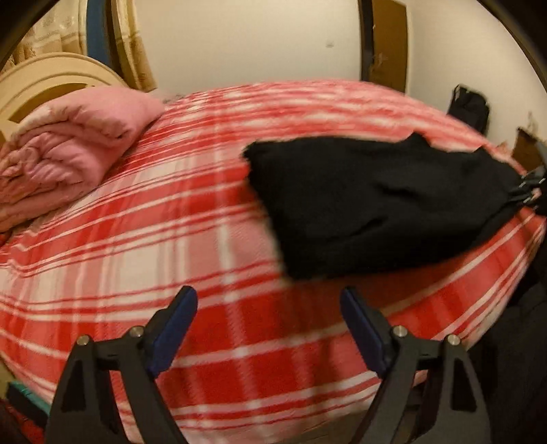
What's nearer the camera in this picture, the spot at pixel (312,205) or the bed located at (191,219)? The spot at pixel (312,205)
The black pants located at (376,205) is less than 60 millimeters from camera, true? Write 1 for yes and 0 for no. 0
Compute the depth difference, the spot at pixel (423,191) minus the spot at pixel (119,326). 21 millimeters
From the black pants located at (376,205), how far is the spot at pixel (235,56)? 2237 millimeters
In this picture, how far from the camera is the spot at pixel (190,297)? 105 millimeters
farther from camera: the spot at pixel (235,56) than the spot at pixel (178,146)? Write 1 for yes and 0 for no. 1
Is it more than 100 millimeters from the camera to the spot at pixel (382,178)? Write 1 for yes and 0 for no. 1
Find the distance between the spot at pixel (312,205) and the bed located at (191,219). 113 millimeters
